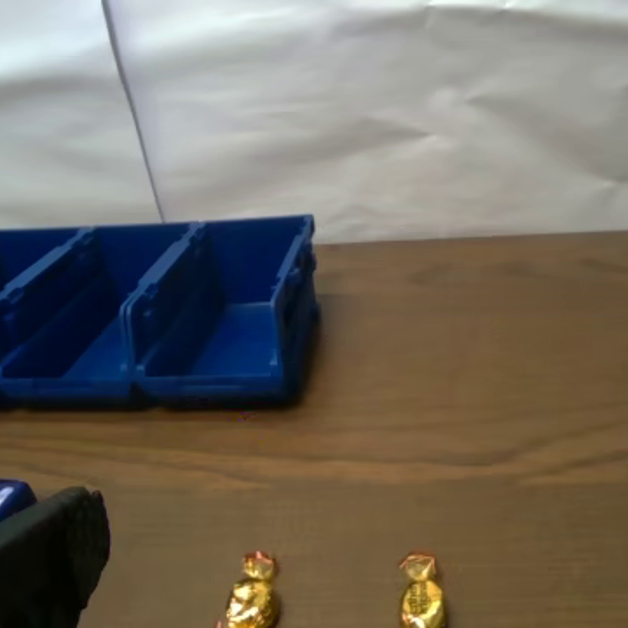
Query: In the end effector's frame, what displacement reaches the gold candies located at 253,590? Answer in a sentence.
Result: Relative to the jaws and in their own frame, the gold candies located at 253,590 are 2.3 in to the left, 6.1 in down and 3.7 in forward.
Query: Which way should the end effector shift to line up with the tray located at 243,351, left or right? Answer in a sentence.
Result: To bring the tool in line with the tray located at 243,351, nudge it left.
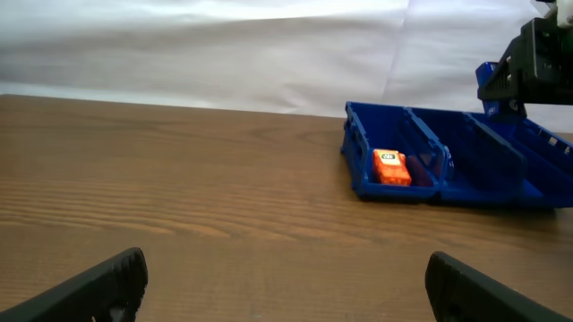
Query: Which way should the end effector shift to line up with the orange box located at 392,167, left or right? Answer in a sentence.
Result: To bring the tool in line with the orange box, nudge it right.
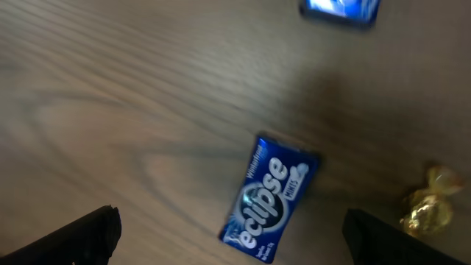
Query: Which way should the end effector shift to line up with the crinkled gold-foil candy, left or right? Answer in a sentence.
Result: To bring the tool in line with the crinkled gold-foil candy, nudge it right.
